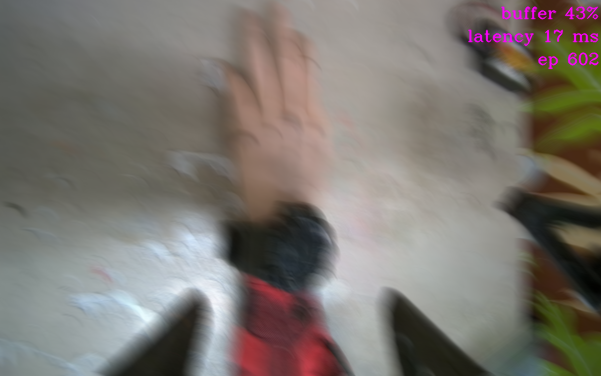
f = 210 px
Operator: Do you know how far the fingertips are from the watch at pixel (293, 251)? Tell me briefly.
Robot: 4.1 cm, roughly.
